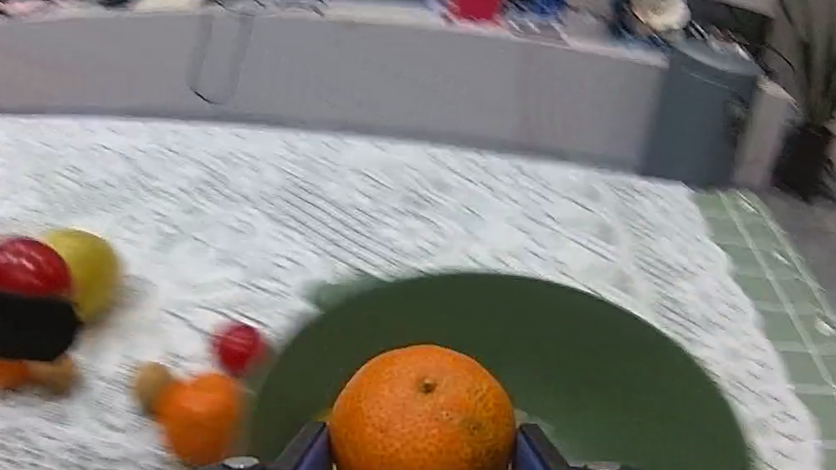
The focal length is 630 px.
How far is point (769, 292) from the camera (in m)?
0.459
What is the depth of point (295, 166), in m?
0.547
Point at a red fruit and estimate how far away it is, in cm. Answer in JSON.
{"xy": [26, 267], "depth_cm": 15.2}
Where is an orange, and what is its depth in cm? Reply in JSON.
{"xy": [422, 426], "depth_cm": 13.0}
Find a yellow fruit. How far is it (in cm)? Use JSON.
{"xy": [91, 259], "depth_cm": 32.9}
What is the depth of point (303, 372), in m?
0.255
